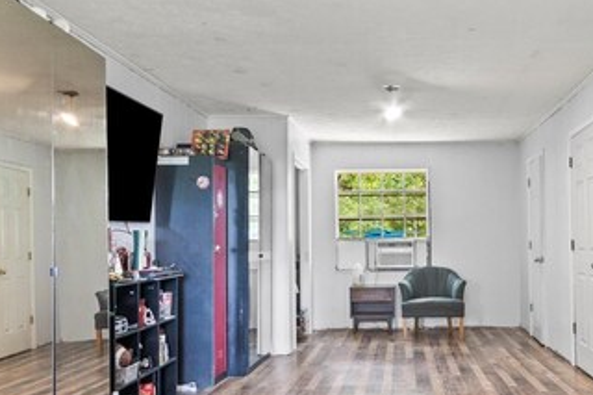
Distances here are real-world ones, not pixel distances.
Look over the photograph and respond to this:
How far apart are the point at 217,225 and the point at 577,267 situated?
329 centimetres

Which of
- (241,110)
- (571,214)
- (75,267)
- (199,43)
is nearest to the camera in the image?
(75,267)

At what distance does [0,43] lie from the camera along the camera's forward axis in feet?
8.16

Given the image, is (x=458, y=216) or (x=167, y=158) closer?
(x=167, y=158)

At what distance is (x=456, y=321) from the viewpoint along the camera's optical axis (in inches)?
333

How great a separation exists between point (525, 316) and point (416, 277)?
5.28 ft

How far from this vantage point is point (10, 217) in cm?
250

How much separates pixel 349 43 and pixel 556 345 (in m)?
3.98

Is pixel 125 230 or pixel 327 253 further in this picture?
pixel 327 253

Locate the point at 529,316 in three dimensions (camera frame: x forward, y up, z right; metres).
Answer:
(7.87, -1.56, 3.07)

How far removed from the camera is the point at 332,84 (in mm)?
5699

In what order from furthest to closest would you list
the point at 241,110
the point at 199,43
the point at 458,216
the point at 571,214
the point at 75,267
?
the point at 458,216 > the point at 241,110 > the point at 571,214 > the point at 199,43 > the point at 75,267

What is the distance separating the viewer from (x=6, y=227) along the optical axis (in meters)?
2.47

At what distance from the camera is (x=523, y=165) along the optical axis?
8.36 meters

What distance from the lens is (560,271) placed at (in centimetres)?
619

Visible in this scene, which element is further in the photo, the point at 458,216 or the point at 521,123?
the point at 458,216

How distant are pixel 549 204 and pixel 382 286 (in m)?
2.73

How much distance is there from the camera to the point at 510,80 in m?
5.38

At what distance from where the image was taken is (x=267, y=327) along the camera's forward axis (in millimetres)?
6959

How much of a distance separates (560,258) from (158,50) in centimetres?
425

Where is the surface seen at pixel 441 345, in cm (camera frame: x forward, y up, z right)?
(713, -174, 171)

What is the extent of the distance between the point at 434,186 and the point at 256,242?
333cm

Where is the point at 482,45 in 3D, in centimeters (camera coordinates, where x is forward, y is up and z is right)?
(446, 108, 134)
